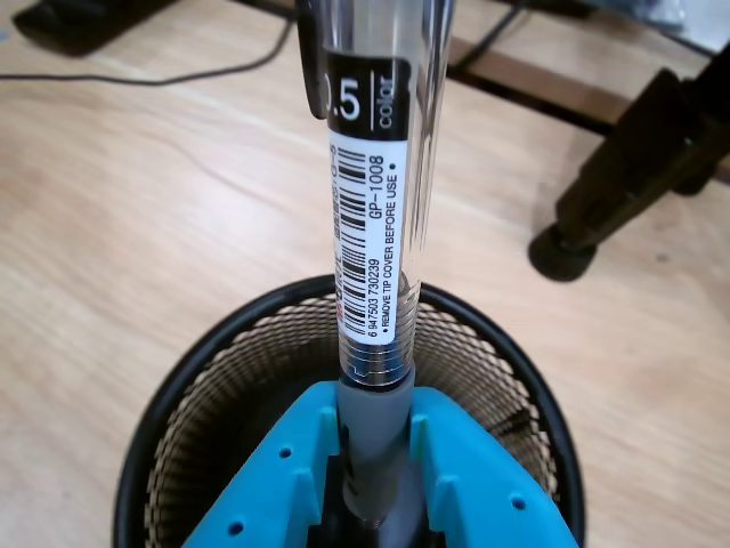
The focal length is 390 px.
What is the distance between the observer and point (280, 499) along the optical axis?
0.288 feet

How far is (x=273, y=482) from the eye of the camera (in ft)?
0.30

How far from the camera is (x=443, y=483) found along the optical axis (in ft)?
0.30

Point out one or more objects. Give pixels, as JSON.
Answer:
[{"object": "dark cable", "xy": [139, 82]}]
